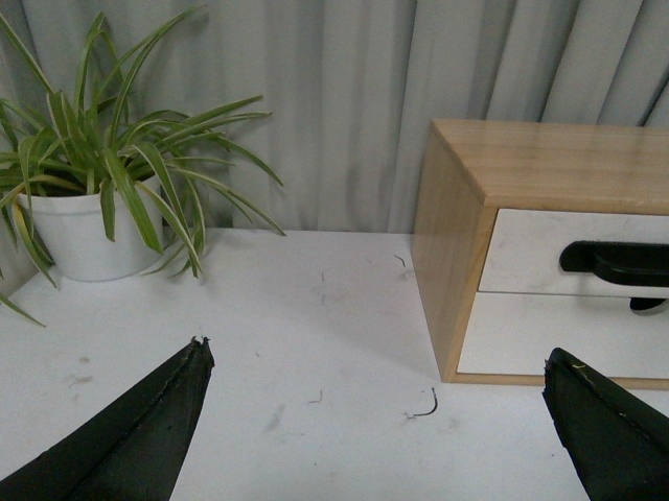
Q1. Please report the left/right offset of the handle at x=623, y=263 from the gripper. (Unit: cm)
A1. I'd say 22.2 centimetres right.

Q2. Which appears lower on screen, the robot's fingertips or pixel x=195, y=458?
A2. In the photo, pixel x=195, y=458 appears lower than the robot's fingertips.

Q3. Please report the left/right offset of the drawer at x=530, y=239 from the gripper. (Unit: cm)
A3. I'd say 15.1 centimetres right.

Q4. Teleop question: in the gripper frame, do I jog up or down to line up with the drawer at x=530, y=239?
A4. The gripper should go down.

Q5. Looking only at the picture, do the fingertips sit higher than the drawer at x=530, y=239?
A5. No.

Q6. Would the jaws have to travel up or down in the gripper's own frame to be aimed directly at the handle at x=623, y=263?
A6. The gripper should go down.

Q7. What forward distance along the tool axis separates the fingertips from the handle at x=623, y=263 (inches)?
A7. 8.0 inches more.

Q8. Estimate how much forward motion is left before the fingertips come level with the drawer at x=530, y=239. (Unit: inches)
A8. About 8.8 inches.

